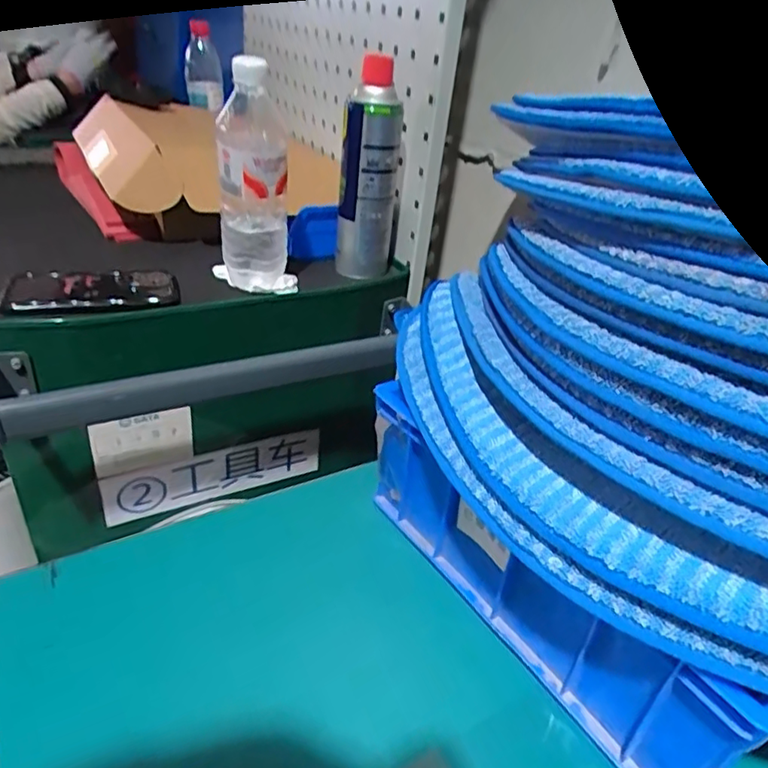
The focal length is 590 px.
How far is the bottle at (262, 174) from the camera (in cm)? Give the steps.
Edge pixels: (245, 54), (260, 292)
Real size ≈ 24.6 cm
Apparent size = √((260 − 245)² + (292 − 54)²) = 238 px
Depth = focal length × real size ÷ apparent size = 590 × 24.6 ÷ 238 = 61.0 cm
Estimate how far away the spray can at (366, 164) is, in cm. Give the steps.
Edge pixels: (379, 51), (359, 279)
Real size ≈ 26.3 cm
Apparent size = √((379 − 359)² + (279 − 51)²) = 229 px
Depth = focal length × real size ÷ apparent size = 590 × 26.3 ÷ 229 = 67.8 cm
